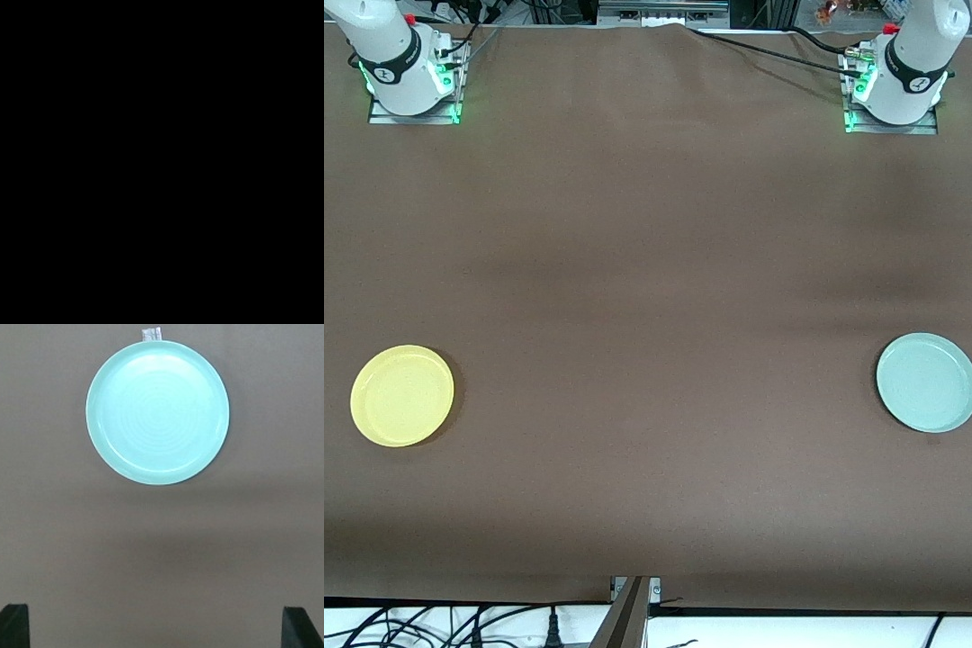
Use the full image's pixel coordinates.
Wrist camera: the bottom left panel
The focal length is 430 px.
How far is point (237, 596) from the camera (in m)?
0.587
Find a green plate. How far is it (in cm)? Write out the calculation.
Position in the image: (158, 413)
Opposite edges: (106, 361), (208, 464)
Span in pixels = sqrt((208 - 106)^2 + (464 - 361)^2) = 145 px
Real span: about 18.6 cm
Depth = focal length * real span / span in pixels = 430 * 18.6 / 145 = 55.2 cm
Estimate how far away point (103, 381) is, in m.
0.557
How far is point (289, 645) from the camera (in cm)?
13.8
